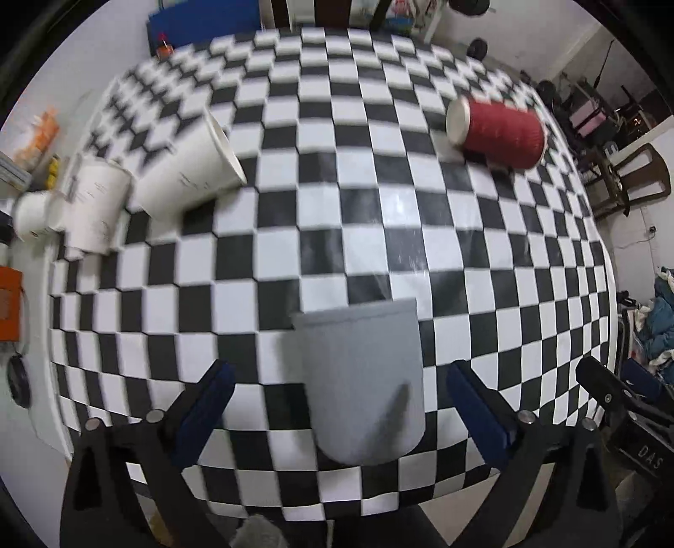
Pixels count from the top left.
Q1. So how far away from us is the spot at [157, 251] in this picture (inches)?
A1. 7.9 inches

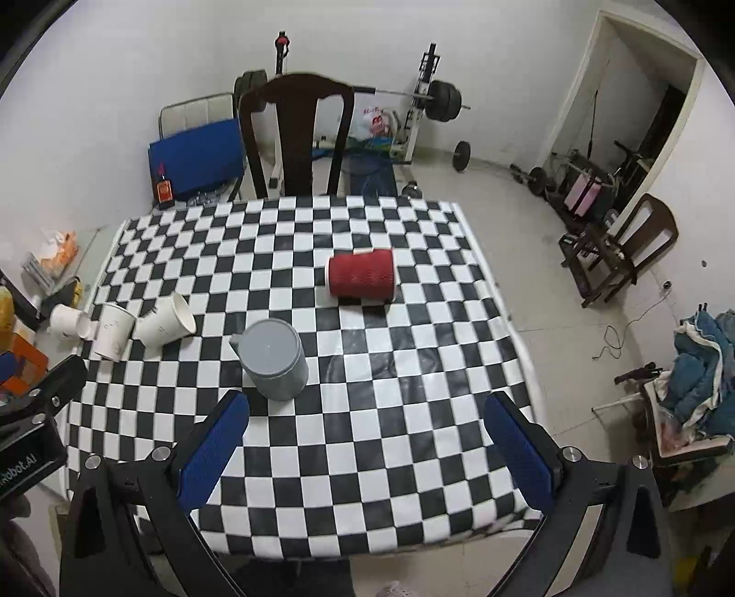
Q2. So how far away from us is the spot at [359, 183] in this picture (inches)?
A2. 62.9 inches

